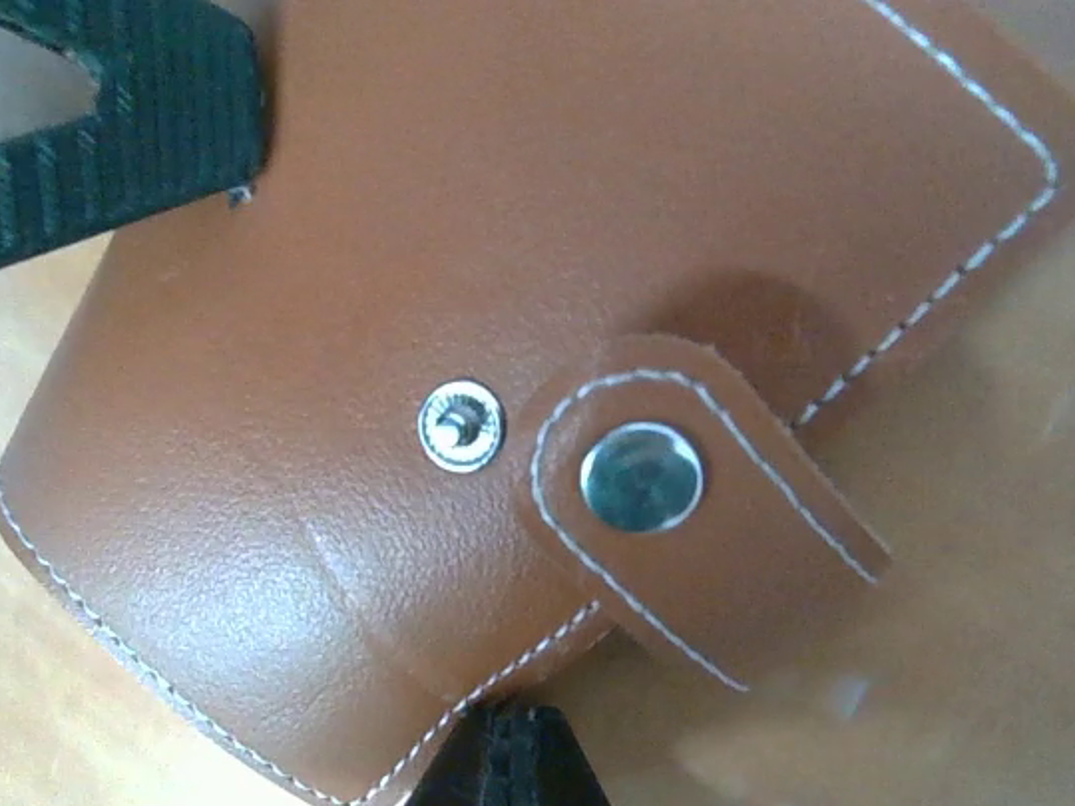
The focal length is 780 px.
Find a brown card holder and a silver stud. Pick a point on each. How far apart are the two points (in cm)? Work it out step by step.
Brown card holder: at (703, 219), depth ≈ 7.2 cm
Silver stud: at (642, 478), depth ≈ 6.8 cm
Gap in the image plane ≈ 2.5 cm
Depth gap = 7.2 - 6.8 = 0.4 cm
Distance = √(gap in the image plane² + depth gap²) = √(2.5² + 0.4²) = 2.5 cm
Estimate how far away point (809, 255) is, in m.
0.07
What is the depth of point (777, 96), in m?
0.07
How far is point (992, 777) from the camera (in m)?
0.08
